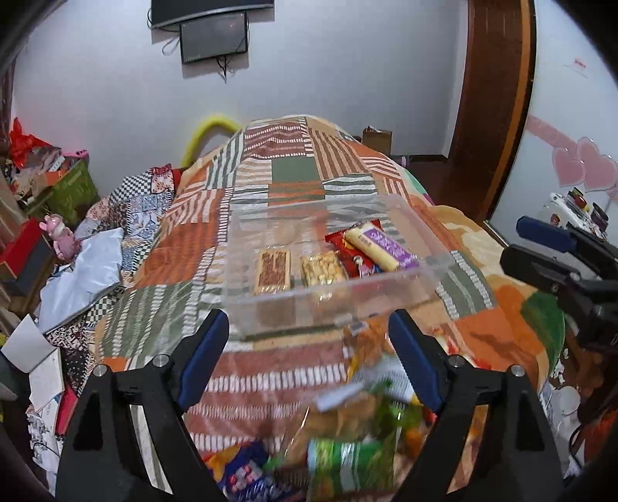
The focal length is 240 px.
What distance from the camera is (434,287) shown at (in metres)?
0.263

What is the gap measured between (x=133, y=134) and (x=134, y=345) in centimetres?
152.2

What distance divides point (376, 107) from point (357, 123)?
21.6 centimetres

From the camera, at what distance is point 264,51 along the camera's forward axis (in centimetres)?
106.0

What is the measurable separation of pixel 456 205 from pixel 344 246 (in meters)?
1.696

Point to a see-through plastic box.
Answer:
[386,297]

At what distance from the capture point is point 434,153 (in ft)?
6.739

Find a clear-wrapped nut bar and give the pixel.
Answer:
[322,267]

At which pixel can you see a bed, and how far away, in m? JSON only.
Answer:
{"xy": [297, 181], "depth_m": 0.516}

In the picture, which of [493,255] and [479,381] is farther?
[493,255]

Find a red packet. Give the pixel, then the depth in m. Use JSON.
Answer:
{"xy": [349, 254], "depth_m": 0.313}

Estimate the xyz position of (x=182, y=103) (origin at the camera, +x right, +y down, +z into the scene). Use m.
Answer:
(-0.787, -0.901, 1.112)

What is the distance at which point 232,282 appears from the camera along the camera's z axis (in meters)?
0.230

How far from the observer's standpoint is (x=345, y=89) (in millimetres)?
1397

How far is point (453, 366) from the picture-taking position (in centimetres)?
6.5

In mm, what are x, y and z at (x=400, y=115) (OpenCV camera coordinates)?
(759, -1121, 1657)

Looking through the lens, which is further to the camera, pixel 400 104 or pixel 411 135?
pixel 411 135

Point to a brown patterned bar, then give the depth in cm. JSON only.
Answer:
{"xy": [272, 270], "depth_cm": 25.5}

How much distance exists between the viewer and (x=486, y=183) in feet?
5.177

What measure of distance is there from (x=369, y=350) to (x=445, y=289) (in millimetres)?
167

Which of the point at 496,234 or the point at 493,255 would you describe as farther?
the point at 496,234

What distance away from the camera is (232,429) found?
0.175 m
